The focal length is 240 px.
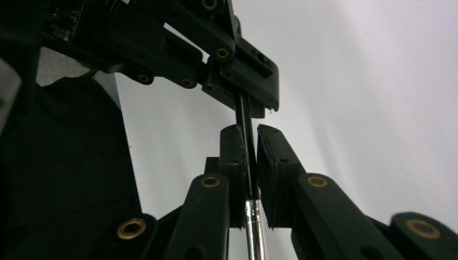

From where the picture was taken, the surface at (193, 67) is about 115 millimetres away.
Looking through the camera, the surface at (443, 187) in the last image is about 153 millimetres away.
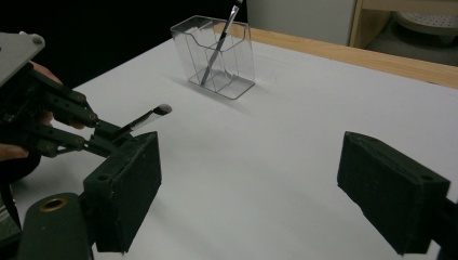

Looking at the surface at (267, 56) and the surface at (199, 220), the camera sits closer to the surface at (199, 220).
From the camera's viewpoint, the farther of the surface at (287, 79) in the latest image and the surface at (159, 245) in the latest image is the surface at (287, 79) in the latest image.
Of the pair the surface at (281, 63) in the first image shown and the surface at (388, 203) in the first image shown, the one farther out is the surface at (281, 63) in the first image shown.
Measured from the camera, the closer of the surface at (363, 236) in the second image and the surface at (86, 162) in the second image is the surface at (363, 236) in the second image.
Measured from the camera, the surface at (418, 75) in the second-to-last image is 167 millimetres away.
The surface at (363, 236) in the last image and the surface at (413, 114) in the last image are 184 millimetres apart.
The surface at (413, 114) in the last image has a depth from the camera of 295 millimetres.
